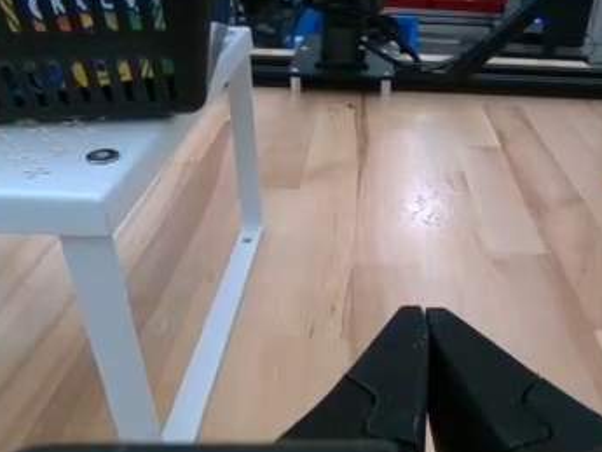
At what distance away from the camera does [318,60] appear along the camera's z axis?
69.7 centimetres

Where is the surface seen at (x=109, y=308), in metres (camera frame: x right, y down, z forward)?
(-0.058, 0.025, 0.181)

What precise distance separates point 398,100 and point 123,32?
51.3 cm

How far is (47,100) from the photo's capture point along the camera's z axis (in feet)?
0.65

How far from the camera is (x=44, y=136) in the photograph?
0.19 metres

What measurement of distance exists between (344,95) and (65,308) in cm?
43.5

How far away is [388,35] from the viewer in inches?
26.73

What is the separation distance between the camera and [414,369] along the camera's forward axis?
0.250 feet

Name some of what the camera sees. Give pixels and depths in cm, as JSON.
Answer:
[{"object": "wooden table", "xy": [440, 208], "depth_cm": 43.0}]

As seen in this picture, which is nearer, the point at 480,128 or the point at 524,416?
the point at 524,416

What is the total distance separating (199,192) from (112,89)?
27.0cm

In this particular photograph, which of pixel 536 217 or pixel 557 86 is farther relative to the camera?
pixel 557 86

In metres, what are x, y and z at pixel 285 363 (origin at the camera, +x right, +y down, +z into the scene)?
(-0.007, 0.071, 0.292)

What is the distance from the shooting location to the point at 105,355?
19.0 cm

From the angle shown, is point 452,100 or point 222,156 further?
point 452,100

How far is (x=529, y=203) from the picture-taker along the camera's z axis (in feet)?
1.42

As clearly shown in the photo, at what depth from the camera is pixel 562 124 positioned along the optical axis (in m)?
0.58

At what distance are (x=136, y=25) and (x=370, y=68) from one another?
0.53 meters
